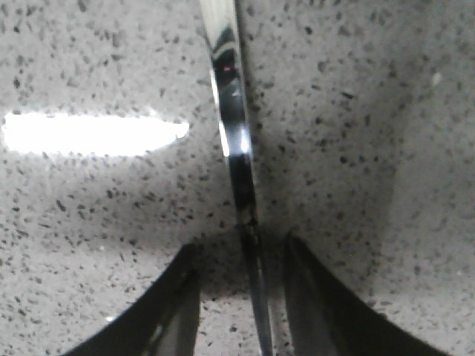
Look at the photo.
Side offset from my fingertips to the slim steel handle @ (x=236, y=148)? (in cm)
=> left: 0.3
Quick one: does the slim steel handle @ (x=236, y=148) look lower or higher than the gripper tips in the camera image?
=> higher
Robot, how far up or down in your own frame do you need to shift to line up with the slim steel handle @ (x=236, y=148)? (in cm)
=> up: 3.9
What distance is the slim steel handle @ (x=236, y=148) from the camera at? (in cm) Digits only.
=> 10.8
